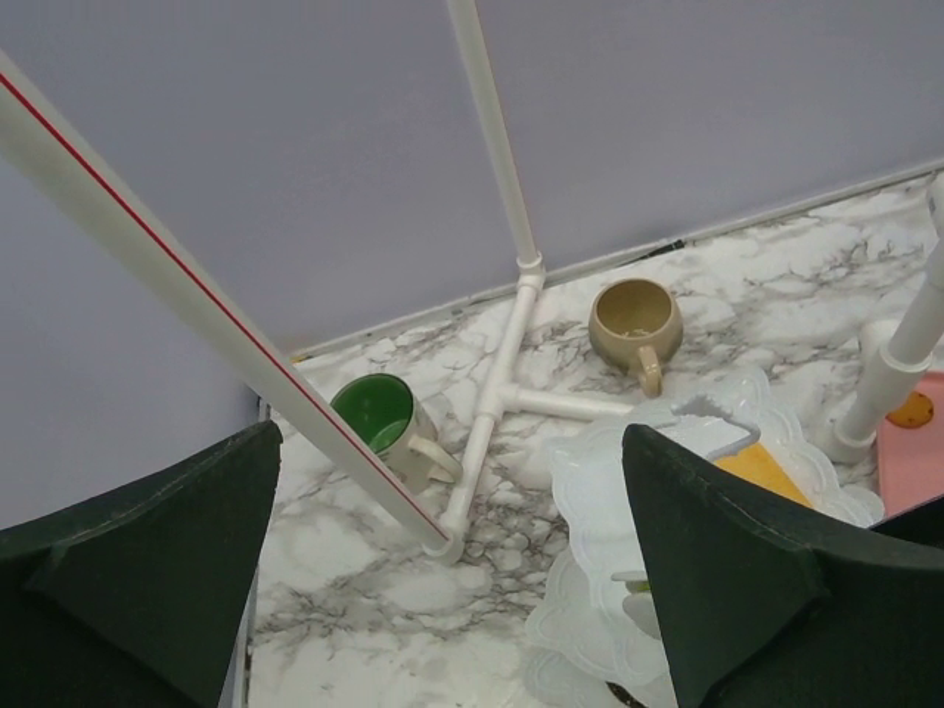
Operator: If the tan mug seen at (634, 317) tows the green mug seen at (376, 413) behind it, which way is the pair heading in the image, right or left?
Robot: right
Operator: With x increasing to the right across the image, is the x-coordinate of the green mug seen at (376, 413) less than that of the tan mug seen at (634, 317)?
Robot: yes
